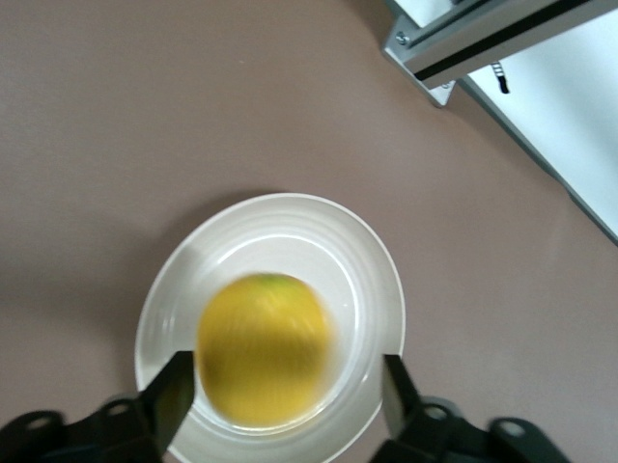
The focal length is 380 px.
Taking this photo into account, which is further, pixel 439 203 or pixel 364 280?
pixel 439 203

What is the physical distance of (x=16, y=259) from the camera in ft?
0.67

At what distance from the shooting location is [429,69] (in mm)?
310

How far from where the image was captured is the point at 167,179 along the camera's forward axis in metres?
0.24

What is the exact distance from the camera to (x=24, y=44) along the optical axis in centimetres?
20.5

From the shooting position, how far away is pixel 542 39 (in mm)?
243

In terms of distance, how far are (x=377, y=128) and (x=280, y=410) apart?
0.753ft

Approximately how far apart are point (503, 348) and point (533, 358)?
0.06m

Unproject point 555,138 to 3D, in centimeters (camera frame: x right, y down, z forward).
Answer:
(26.4, -10.6, 40.2)

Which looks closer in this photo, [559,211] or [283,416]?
[283,416]

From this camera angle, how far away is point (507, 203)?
39.5 cm

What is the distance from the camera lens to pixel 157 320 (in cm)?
22.4

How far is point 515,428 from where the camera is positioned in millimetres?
99

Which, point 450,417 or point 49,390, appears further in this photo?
point 49,390

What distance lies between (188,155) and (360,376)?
0.21 m

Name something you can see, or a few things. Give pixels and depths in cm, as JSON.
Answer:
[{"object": "plate", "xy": [290, 242], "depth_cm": 27.1}]

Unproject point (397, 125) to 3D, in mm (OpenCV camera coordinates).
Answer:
(75, -96, 328)

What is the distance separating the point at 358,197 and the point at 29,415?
0.828ft
